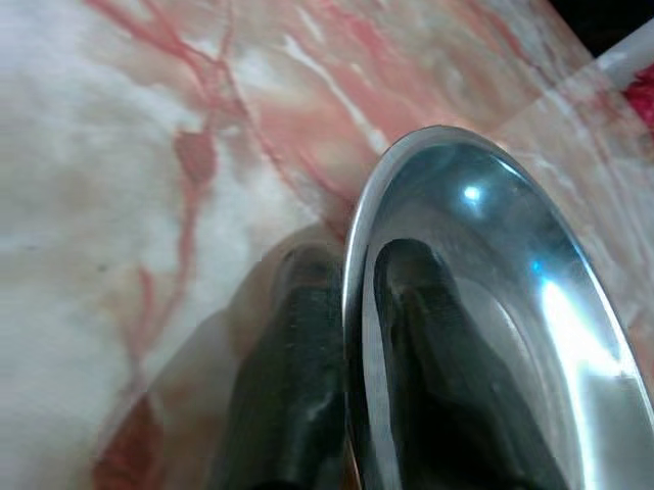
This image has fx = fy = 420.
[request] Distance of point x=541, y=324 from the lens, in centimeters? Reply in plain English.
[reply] It's 20.3 cm away.
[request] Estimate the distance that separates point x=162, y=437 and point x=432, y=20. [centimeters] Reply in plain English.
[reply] Estimated: 34.2 cm.
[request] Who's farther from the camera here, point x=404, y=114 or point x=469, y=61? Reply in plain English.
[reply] Point x=469, y=61 is the farther one.
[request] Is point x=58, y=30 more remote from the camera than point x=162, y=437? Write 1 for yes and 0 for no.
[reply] 1
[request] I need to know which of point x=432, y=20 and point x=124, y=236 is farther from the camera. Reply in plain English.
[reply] Point x=432, y=20 is more distant.
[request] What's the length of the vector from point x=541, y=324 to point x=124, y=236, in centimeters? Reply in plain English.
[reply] It comes to 18.6 cm.
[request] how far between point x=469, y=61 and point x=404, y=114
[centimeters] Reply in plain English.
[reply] They're about 14.7 cm apart.
